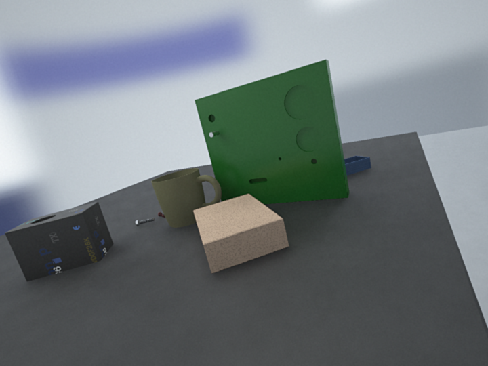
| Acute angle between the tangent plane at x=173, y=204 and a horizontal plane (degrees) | 85 |
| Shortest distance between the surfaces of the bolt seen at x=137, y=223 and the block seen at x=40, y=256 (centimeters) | 6 |
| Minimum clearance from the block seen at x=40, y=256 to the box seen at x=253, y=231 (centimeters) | 13 |
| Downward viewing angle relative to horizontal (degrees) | 12 |
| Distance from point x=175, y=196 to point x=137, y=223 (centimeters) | 12 |
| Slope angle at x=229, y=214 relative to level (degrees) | 0 |
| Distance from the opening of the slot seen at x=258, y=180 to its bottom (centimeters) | 1 |
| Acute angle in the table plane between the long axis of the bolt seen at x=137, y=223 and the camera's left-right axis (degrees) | 4 |
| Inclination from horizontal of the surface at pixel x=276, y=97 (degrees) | 90 |
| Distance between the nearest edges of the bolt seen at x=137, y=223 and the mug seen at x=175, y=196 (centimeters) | 4 |
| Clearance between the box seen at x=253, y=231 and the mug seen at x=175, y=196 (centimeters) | 3 |
